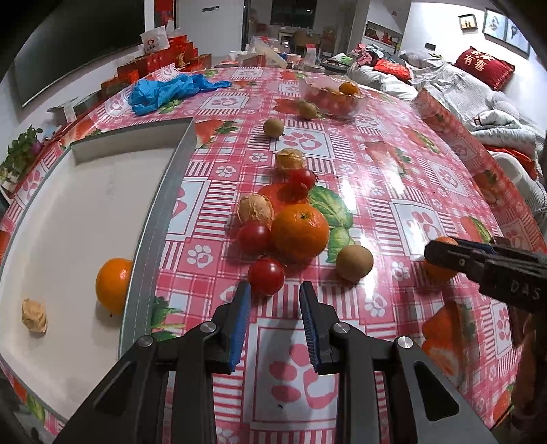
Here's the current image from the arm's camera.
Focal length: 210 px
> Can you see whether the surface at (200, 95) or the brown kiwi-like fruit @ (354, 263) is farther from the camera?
surface at (200, 95)
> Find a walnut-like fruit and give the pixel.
(255, 209)
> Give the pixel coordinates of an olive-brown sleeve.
No olive-brown sleeve visible
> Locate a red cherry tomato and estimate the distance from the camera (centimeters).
(266, 276), 12 cm
